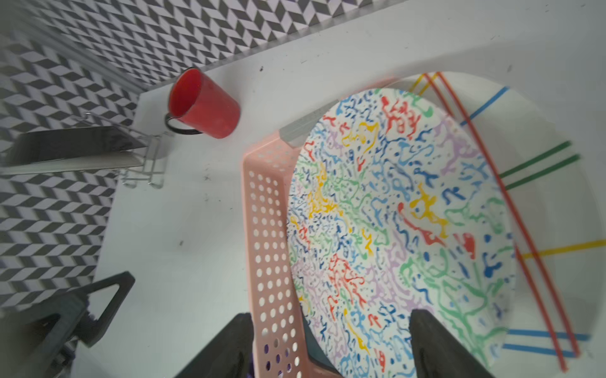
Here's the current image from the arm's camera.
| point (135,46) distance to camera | 48 cm |
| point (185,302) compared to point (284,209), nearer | point (284,209) |
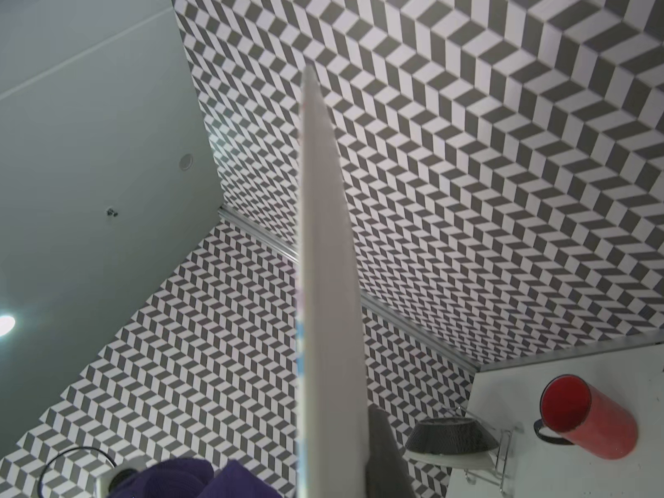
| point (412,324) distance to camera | 81 cm |
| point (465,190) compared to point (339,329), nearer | point (339,329) |
